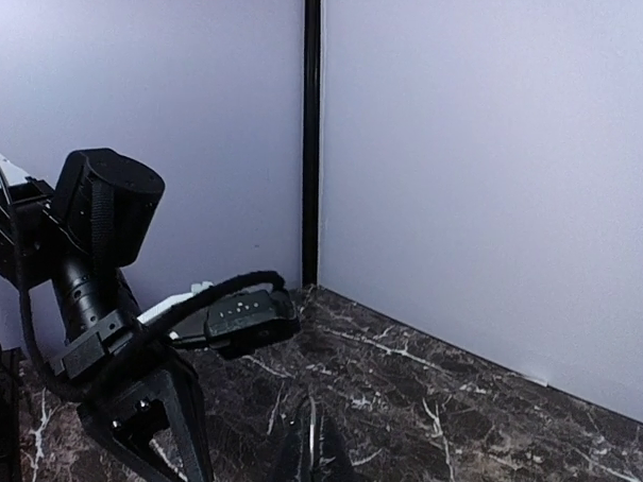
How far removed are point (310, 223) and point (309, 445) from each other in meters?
0.865

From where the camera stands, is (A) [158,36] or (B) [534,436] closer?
(B) [534,436]

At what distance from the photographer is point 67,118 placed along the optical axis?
20.33 inches

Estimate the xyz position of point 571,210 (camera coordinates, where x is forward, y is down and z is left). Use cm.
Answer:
(47.4, -4.8, -38.8)

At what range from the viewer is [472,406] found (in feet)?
1.533

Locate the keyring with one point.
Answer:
(311, 434)

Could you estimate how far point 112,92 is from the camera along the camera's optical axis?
1.846 ft

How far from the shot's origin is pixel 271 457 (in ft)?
1.249

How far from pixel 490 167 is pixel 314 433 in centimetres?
59.7

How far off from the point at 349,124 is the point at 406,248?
1.020 feet

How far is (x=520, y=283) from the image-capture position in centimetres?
55.6

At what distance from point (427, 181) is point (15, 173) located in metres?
0.645

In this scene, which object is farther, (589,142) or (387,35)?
(387,35)

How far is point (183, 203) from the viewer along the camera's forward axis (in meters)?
0.714

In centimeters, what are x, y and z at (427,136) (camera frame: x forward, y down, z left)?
(65.7, -19.9, -20.3)

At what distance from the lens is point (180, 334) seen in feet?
0.655

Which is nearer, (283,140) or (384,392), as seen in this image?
(384,392)

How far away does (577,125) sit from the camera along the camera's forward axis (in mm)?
443
